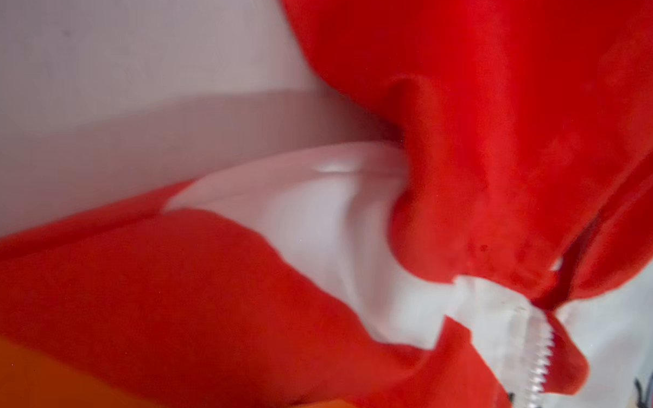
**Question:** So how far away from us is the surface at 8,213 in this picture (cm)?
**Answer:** 6.4 cm.

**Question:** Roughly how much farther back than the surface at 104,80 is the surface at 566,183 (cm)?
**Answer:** 3.0 cm.

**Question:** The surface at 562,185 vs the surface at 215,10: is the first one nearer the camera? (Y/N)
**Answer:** N.

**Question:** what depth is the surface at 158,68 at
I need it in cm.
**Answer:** 7.5 cm.

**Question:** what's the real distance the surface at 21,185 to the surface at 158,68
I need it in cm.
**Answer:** 3.5 cm.

